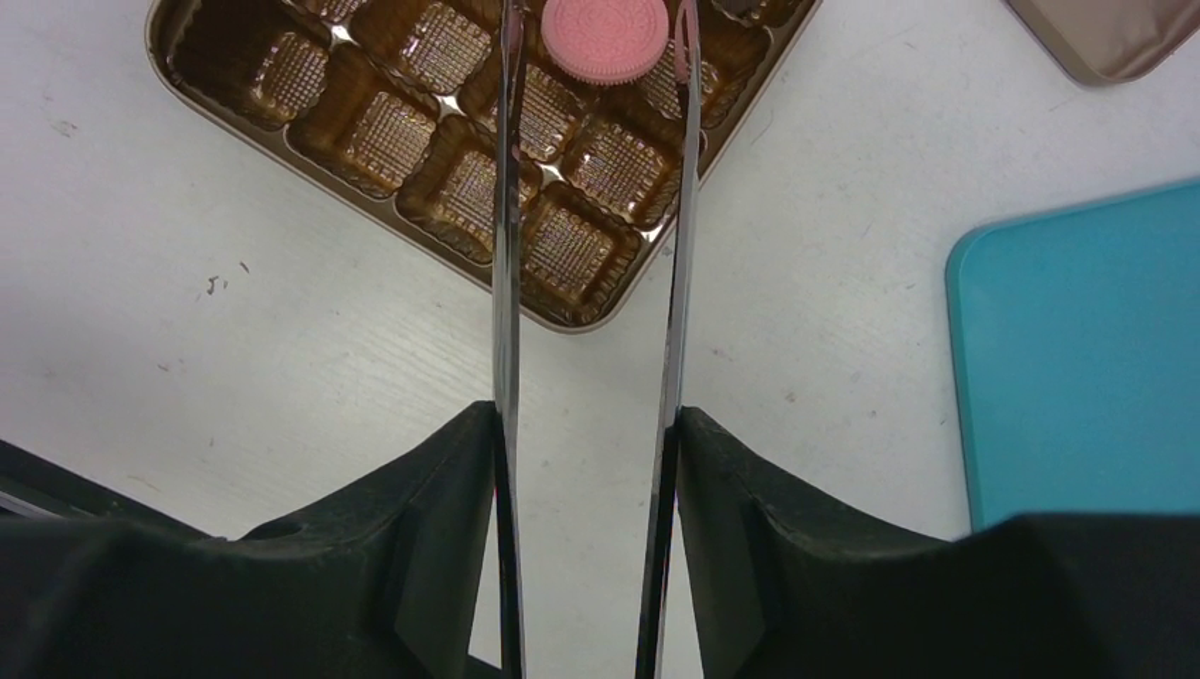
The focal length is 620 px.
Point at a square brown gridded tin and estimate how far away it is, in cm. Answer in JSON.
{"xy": [347, 84], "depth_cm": 24.3}
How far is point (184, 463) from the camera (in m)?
0.278
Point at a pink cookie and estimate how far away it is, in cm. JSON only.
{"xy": [602, 34], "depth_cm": 20.6}
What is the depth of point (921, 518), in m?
0.316
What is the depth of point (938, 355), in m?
0.301
